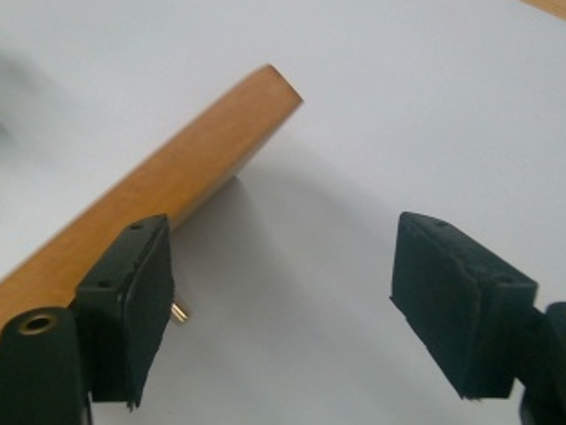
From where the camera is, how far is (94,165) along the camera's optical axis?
0.266 m

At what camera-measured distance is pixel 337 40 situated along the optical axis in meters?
0.320

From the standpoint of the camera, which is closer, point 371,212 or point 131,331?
point 131,331

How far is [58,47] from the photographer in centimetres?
31.4

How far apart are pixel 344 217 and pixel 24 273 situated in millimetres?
184

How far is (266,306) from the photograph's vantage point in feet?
0.744

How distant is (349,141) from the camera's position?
10.92 inches

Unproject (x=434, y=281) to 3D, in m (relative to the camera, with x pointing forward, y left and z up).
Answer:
(0.086, -0.032, -0.014)

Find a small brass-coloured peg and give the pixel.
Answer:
(179, 313)

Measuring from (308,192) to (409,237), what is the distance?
0.165 metres

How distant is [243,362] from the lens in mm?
213

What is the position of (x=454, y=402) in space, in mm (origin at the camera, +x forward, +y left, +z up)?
(208, -87, -97)

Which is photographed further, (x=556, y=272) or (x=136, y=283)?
(x=556, y=272)

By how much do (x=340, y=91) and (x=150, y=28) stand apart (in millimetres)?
172

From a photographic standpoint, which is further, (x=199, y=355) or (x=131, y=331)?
(x=199, y=355)

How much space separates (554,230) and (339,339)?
148 millimetres

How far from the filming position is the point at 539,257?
243mm

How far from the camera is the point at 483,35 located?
1.058 ft
